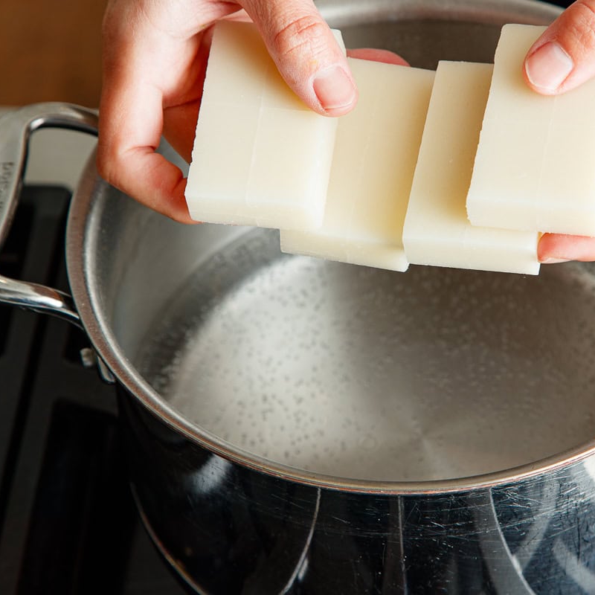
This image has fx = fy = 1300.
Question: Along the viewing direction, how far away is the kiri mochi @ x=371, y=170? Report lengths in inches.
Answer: Roughly 18.5 inches.

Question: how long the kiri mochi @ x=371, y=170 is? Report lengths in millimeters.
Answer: Roughly 73 millimeters.

